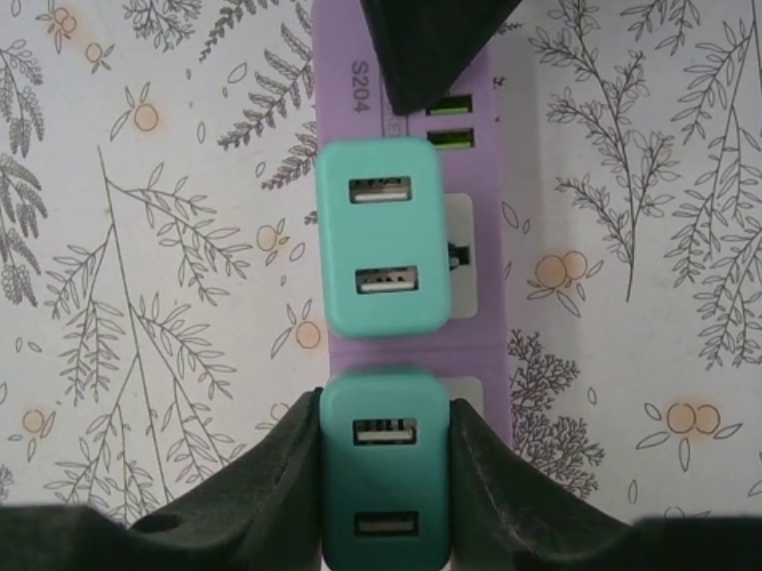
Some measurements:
Query: will need to grip the light plug at (381, 237), how wide is it
Result: The light plug at (381, 237) is approximately 1.0 in in width.
Query: How long is the light plug at (381, 237) physically?
Result: The longest side of the light plug at (381, 237) is approximately 1.6 in.
Query: Tell me the distance between the camera and the light plug at (381, 237).
Result: Measured from the camera, the light plug at (381, 237) is 5.1 in away.
Query: Give an estimate of the distance between the dark plug at (386, 509) and the light plug at (381, 237).
Result: From the dark plug at (386, 509) to the light plug at (381, 237) it is 2.1 in.
